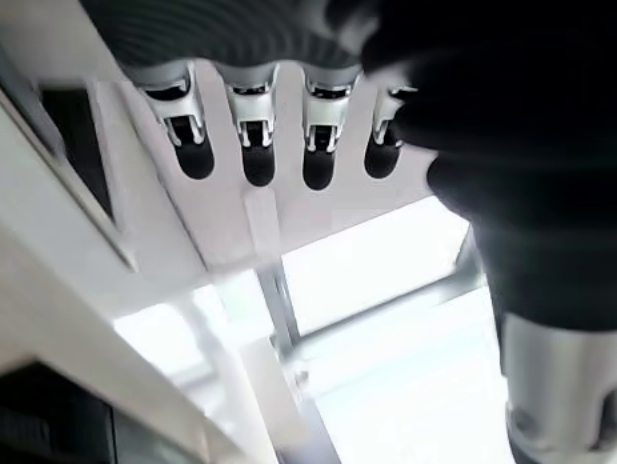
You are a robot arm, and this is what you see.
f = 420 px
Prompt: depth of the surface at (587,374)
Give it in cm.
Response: Its depth is about 6.7 centimeters.

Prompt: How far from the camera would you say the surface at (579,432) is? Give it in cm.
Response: 7.4 centimeters, roughly.

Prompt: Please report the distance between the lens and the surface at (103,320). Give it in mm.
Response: Looks like 226 millimeters.

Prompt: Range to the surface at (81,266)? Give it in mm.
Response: It's about 219 millimeters away.

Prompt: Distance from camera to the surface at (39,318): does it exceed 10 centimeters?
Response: yes

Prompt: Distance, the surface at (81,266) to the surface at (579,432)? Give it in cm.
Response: Close to 22.3 centimeters.

